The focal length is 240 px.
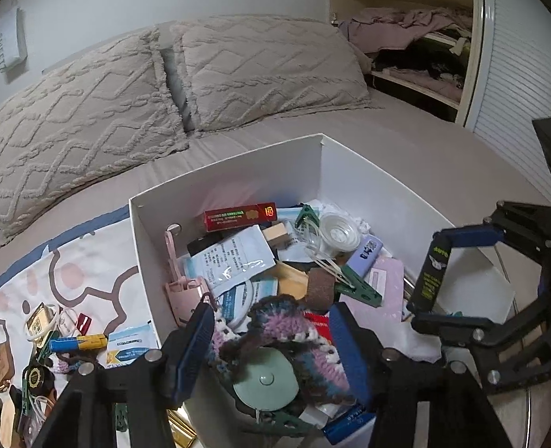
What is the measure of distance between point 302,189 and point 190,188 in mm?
164

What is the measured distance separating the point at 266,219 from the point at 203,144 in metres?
0.408

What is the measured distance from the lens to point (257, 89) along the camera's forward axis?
614mm

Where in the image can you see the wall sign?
(10, 49)

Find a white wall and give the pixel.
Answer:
[114, 10]

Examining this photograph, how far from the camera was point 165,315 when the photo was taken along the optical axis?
0.544 ft

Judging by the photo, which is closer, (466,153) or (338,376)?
(338,376)

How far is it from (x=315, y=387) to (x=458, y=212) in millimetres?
426

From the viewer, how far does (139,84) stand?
473 mm

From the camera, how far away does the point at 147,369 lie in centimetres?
6.2

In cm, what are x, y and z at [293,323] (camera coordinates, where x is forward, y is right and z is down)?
(14.6, 1.2, 6.4)

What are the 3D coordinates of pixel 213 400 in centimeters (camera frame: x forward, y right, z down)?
(14.1, -4.6, 13.0)

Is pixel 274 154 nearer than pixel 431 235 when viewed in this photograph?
No

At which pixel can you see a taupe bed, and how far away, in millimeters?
[390,140], 574 millimeters

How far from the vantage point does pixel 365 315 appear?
0.641ft

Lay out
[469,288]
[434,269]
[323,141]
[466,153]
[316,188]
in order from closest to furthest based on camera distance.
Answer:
[434,269] < [469,288] < [323,141] < [316,188] < [466,153]

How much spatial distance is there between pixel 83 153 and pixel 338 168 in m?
0.586

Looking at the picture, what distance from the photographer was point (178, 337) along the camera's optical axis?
3.30 inches

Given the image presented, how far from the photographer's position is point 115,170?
51.6 cm

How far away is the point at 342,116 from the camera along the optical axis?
2.304 feet
